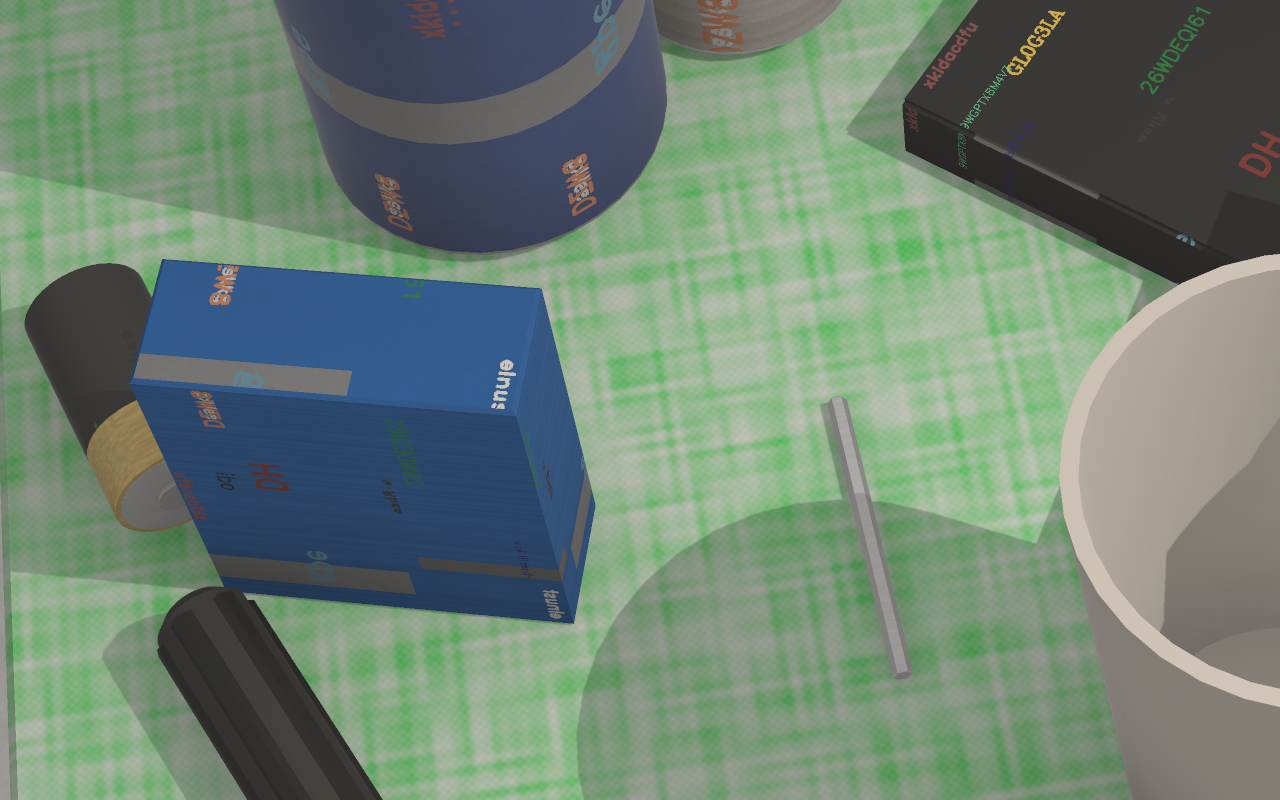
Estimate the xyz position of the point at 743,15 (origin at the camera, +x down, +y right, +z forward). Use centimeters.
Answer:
(-8.0, 2.2, 70.7)

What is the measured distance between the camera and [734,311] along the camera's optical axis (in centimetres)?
69.2

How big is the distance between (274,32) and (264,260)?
59 millimetres

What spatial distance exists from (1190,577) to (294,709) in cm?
16.8

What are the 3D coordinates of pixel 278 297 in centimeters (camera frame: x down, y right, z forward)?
(-1.8, -6.5, 60.6)

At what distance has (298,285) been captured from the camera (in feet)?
1.990

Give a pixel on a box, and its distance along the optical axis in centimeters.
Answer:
(369, 437), 60.5 centimeters

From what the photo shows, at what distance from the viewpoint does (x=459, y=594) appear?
65.5 cm

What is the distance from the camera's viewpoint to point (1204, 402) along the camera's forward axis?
577mm

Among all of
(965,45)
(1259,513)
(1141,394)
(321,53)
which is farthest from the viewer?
(965,45)

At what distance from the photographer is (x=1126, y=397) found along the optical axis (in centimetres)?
55.8

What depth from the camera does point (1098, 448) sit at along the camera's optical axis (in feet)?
1.819

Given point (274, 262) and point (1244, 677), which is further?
point (274, 262)

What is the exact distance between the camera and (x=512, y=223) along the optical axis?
0.691 metres

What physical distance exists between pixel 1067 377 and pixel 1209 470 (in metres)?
0.085

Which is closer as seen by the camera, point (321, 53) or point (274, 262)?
point (321, 53)

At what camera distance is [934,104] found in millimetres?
691

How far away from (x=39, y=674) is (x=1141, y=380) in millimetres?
235
